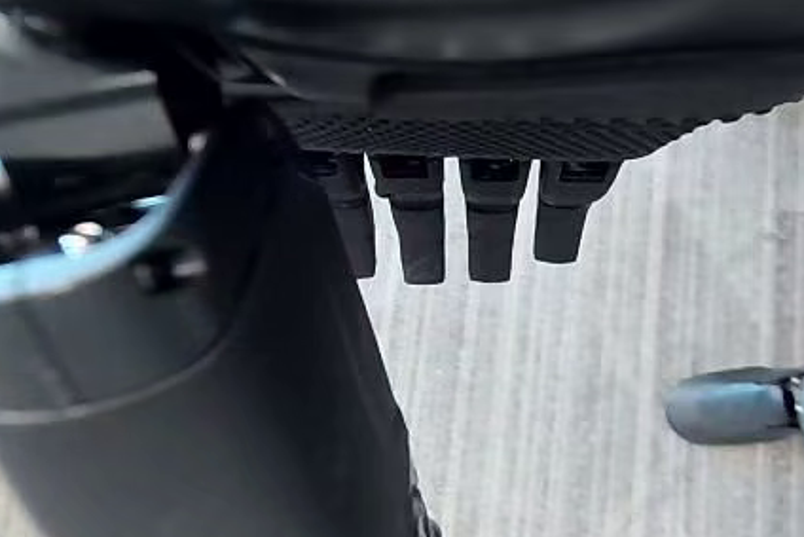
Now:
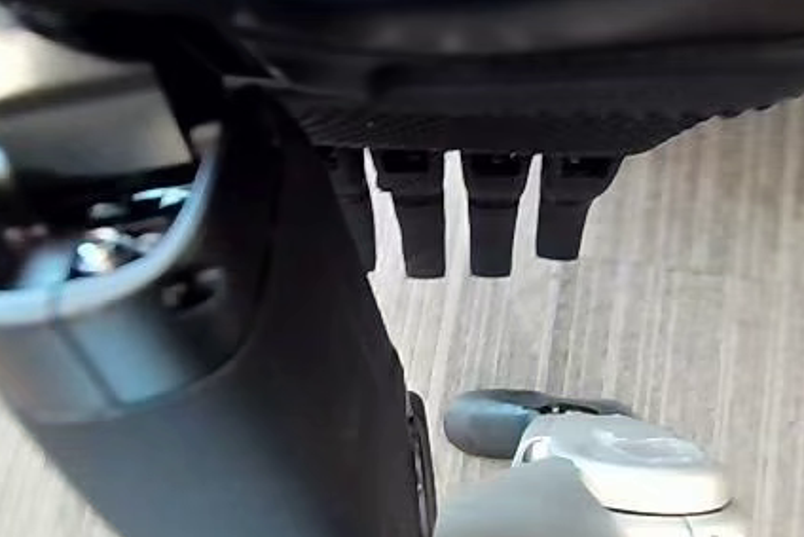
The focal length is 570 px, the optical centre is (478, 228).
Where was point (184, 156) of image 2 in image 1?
moved
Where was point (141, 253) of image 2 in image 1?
moved
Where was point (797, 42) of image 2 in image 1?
on the gripper
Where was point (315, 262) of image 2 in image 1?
on the gripper
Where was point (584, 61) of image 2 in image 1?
on the gripper
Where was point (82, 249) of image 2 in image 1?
moved
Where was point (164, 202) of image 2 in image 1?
moved
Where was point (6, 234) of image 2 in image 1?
on the gripper
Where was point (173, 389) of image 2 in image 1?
moved
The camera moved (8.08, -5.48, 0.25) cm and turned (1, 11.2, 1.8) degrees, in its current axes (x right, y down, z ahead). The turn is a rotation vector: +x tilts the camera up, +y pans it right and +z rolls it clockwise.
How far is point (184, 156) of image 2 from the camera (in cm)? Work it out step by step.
Same point in image 1: it moved, so can't triangulate
Depth ~ 5.7 cm
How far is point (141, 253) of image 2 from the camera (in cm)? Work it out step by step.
Same point in image 1: it moved, so can't triangulate
Depth ~ 5.5 cm
